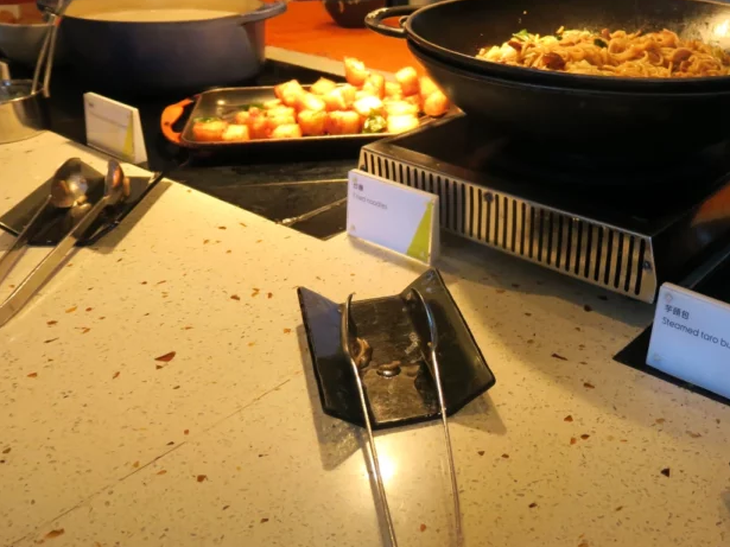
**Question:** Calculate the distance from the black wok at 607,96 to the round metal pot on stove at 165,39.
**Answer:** About 64.5 centimetres apart.

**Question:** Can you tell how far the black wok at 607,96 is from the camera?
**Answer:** It's roughly 77.9 centimetres from the lens.

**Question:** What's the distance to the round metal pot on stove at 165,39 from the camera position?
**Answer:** The round metal pot on stove at 165,39 sits about 119.9 centimetres away.

